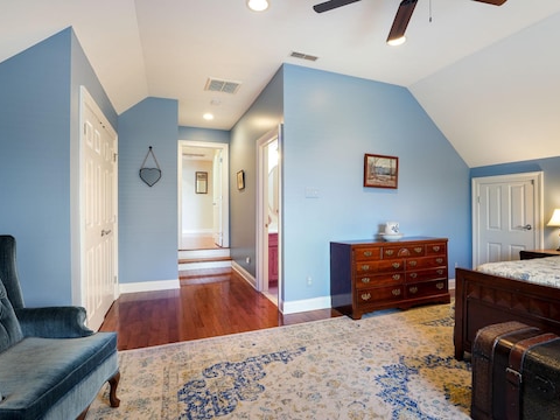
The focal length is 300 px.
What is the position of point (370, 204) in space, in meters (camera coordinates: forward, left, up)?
(3.67, -1.10, 0.06)

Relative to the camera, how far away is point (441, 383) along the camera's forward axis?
1.91 m

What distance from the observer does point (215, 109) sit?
470cm

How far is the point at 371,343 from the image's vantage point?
2500 millimetres

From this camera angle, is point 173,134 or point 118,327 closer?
point 118,327

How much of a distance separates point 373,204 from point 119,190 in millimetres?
3286

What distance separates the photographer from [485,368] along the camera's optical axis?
1.55 meters

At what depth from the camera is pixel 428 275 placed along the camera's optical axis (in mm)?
3384

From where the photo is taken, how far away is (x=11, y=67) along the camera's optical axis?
1.99m

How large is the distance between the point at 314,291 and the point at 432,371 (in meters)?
1.50

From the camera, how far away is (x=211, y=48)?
9.72 ft

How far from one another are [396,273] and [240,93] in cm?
297

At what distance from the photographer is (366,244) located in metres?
3.07

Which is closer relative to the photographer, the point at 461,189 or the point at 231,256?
the point at 461,189

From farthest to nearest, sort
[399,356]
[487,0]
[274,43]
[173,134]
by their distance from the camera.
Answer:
[173,134]
[274,43]
[399,356]
[487,0]

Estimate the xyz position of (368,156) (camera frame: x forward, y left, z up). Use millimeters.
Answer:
(3619, -1058, 635)

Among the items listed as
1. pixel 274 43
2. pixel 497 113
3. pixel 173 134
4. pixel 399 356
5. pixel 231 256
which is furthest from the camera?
pixel 231 256

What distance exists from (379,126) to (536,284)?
2.44 m

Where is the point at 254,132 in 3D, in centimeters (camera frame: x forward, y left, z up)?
(428, 34, 109)

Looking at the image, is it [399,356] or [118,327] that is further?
[118,327]

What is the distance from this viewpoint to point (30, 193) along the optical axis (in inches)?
79.9

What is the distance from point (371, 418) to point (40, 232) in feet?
7.60

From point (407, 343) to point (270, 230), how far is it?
7.98ft
